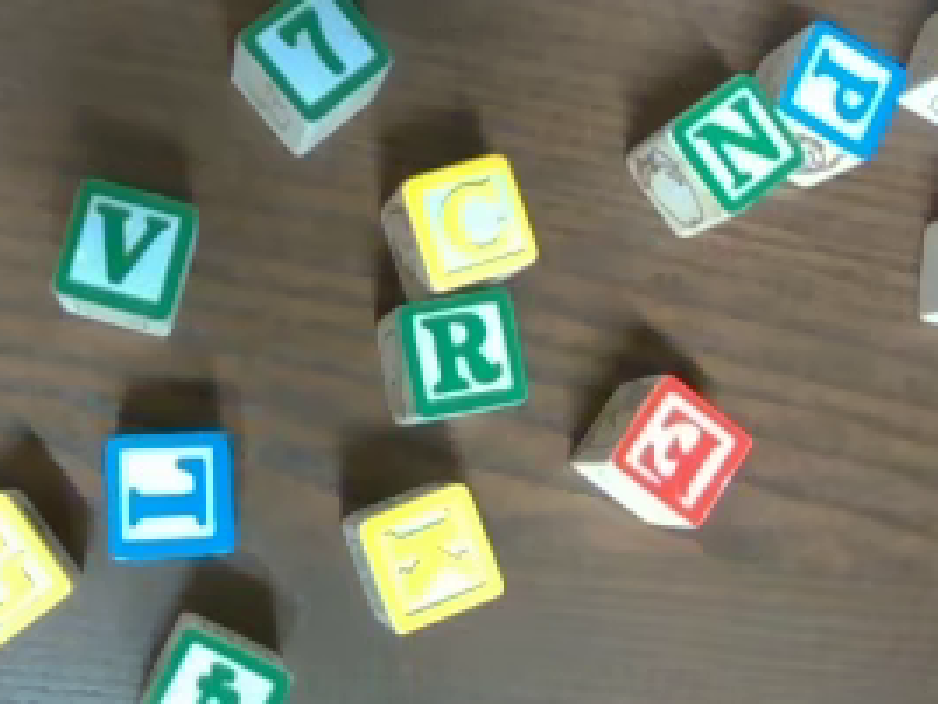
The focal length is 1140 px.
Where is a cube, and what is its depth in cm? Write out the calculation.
Pixel: (306, 50)
Edge pixels: (271, 14), (352, 115)
Apparent size = sqrt((352 - 271)^2 + (115 - 14)^2) = 129 px
Actual size: about 3.2 cm
Depth = focal length * actual size / apparent size = 1140 * 3.2 / 129 = 28.3 cm
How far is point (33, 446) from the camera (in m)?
0.304
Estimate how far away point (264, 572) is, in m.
0.309
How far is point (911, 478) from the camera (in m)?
0.335
